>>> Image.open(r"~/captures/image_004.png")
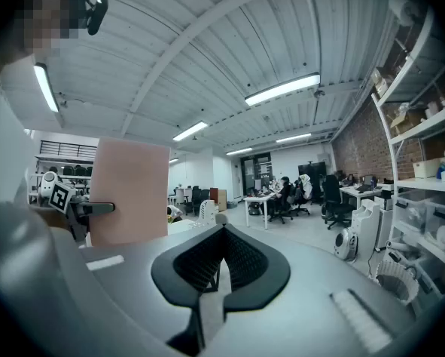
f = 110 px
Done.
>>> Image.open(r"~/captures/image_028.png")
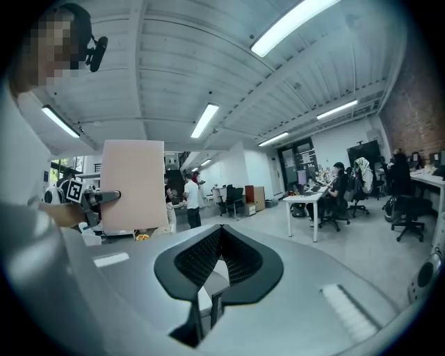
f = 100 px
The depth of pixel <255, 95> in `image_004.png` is 1.48 metres.
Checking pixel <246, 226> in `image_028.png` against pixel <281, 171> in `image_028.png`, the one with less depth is pixel <246, 226> in `image_028.png`.
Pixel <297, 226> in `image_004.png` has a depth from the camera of 2.39 metres.
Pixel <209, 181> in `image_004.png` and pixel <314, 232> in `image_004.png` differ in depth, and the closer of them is pixel <314, 232> in `image_004.png`.
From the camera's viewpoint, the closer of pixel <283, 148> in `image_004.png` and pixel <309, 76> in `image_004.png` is pixel <309, 76> in `image_004.png`.
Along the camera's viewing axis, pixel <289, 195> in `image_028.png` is 1.84 metres out.
